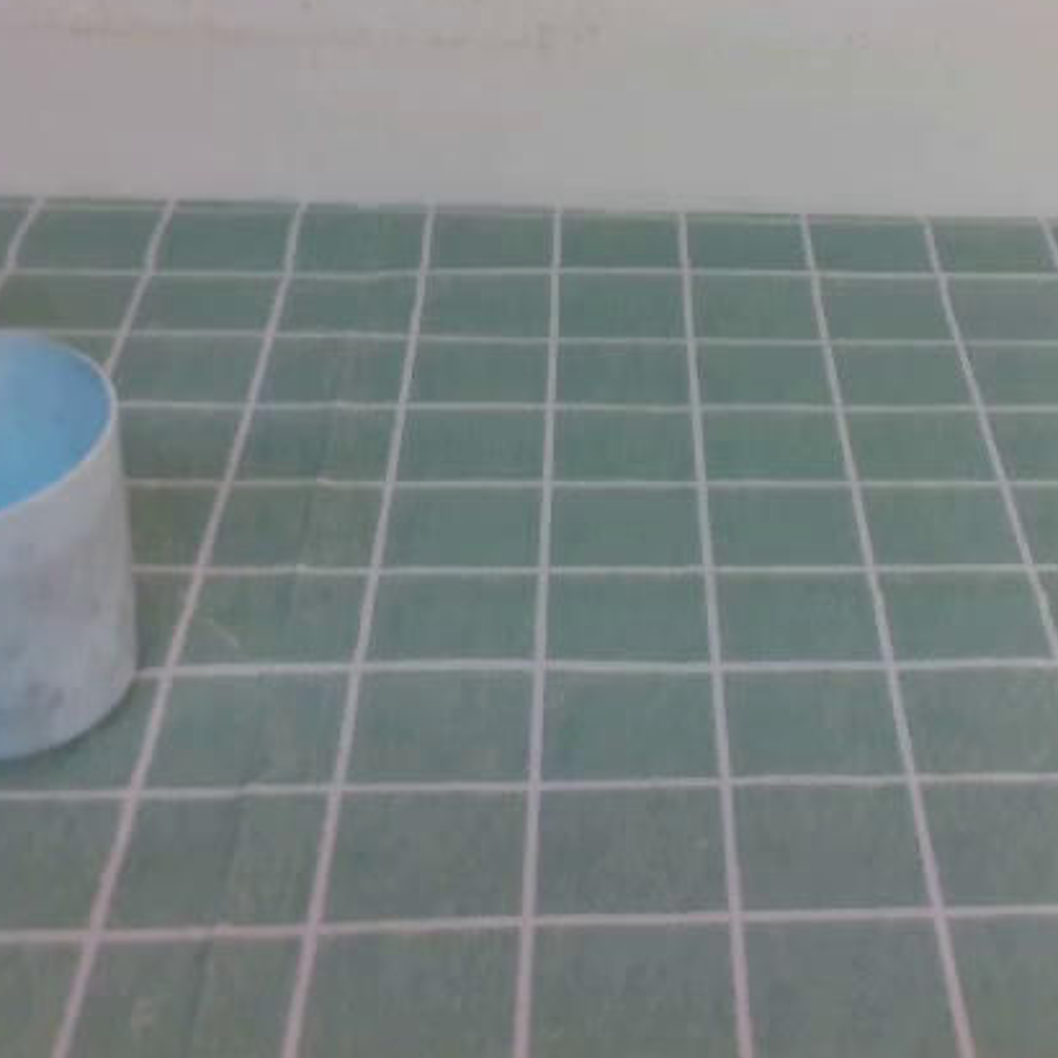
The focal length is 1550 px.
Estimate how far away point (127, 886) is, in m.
0.350
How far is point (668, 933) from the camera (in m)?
0.354
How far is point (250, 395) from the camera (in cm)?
48.4
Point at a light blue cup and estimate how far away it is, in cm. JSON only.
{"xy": [16, 552], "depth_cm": 33.1}
